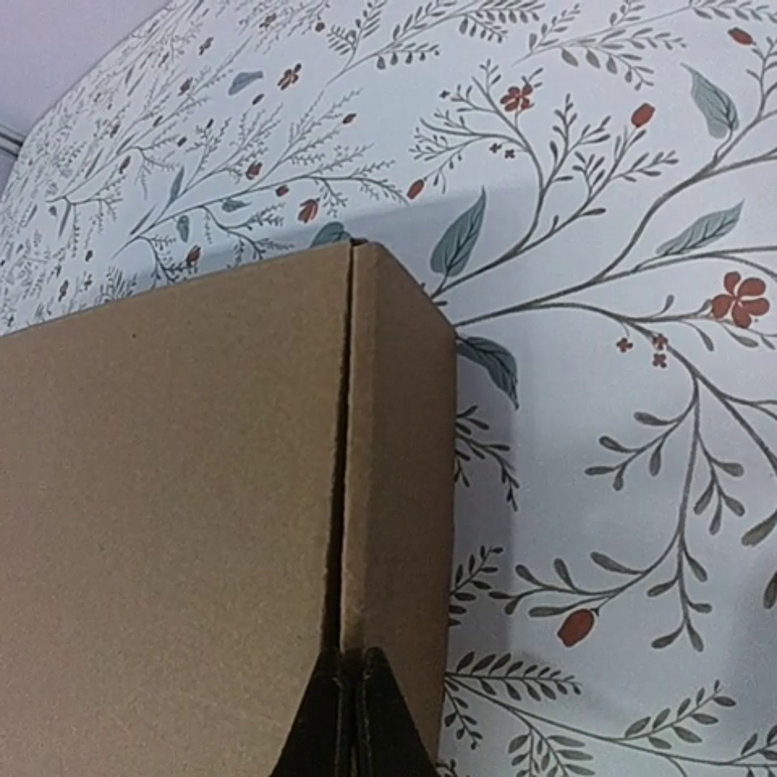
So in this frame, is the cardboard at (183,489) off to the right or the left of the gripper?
Left.
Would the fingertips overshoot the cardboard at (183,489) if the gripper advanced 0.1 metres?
Yep.
